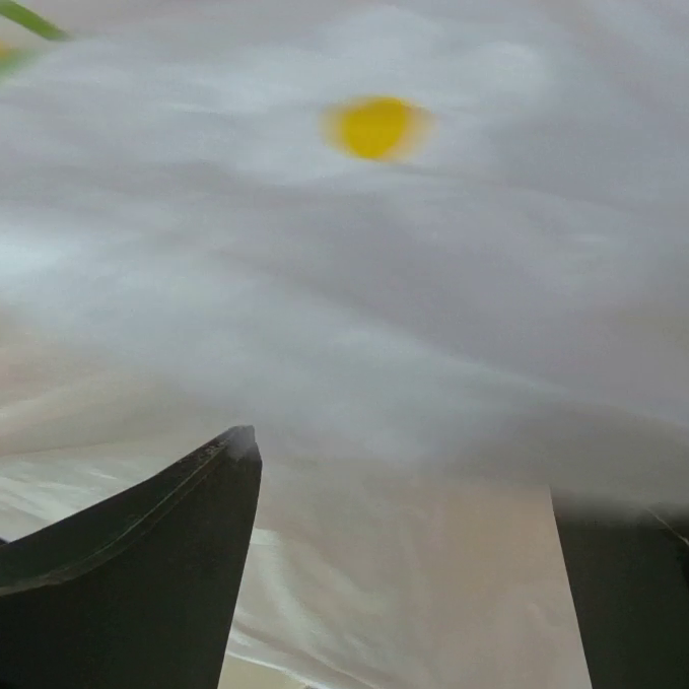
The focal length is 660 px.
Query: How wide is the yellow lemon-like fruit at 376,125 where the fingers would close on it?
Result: approximately 0.027 m
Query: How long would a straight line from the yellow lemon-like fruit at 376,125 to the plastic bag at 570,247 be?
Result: approximately 0.105 m
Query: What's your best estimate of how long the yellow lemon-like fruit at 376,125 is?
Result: approximately 0.044 m
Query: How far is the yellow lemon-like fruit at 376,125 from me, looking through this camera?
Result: approximately 0.296 m
